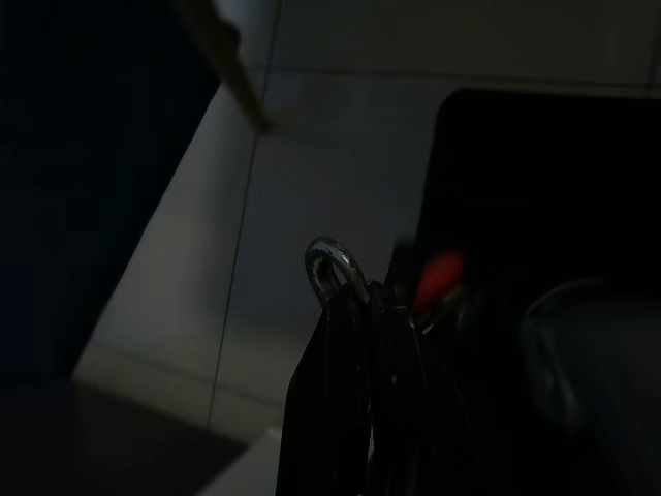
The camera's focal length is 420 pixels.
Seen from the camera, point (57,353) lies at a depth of 820 mm.
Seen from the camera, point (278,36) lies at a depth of 728 mm.
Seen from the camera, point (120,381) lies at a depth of 788 mm.
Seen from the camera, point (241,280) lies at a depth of 716 mm.
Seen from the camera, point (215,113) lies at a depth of 745 mm.
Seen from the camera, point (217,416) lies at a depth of 720 mm.
